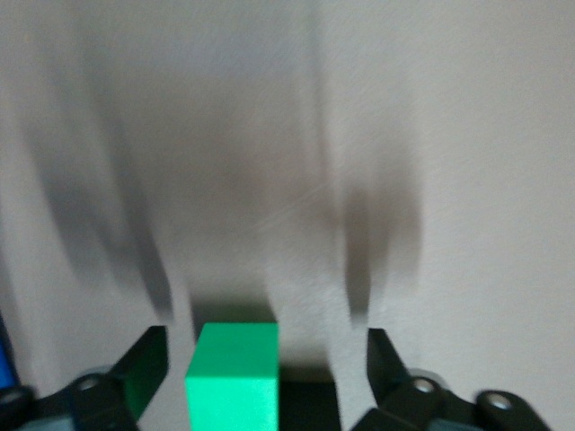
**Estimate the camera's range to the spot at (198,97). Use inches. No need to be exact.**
5 inches

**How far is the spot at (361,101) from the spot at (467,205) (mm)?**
60 millimeters

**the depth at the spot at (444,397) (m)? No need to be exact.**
0.10 meters

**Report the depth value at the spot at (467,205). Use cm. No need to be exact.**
14 centimeters

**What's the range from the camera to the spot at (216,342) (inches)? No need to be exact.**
6 inches

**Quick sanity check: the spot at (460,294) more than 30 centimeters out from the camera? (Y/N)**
N

